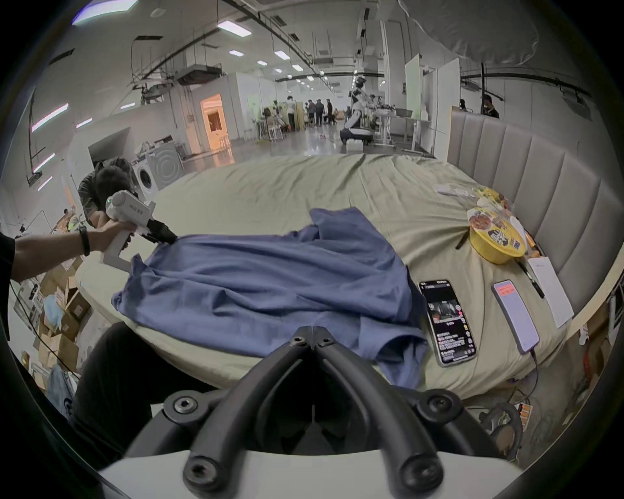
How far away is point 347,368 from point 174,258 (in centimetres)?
46.6

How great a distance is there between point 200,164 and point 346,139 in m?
4.06

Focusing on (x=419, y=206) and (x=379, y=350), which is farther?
(x=419, y=206)

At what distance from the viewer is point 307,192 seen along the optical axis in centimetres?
59.1

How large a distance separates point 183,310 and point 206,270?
3.65 inches

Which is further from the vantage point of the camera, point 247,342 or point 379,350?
point 247,342

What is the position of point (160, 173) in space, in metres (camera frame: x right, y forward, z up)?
(-2.164, 1.889, 1.088)

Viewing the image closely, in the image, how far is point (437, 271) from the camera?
30.4 cm

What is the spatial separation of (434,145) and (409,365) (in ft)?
12.27

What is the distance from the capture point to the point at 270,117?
500.3 centimetres

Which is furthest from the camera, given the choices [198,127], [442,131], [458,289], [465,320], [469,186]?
[198,127]

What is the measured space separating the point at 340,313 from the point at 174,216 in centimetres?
72.0

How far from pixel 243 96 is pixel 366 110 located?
485.9cm

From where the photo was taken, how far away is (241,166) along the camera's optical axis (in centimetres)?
99.9

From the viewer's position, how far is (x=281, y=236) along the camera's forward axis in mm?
398

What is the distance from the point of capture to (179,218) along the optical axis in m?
0.57

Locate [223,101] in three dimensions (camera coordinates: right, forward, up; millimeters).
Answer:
(-3356, 4928, 5604)

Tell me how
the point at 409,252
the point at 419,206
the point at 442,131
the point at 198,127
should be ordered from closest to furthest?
the point at 409,252 → the point at 419,206 → the point at 442,131 → the point at 198,127

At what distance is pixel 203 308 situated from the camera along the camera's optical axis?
27.0 cm

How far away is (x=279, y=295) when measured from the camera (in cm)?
28.5

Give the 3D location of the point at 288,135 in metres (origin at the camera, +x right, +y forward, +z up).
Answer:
(-0.795, 5.415, 3.834)

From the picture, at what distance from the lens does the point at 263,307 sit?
0.880 feet

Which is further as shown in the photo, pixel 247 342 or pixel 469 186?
pixel 469 186
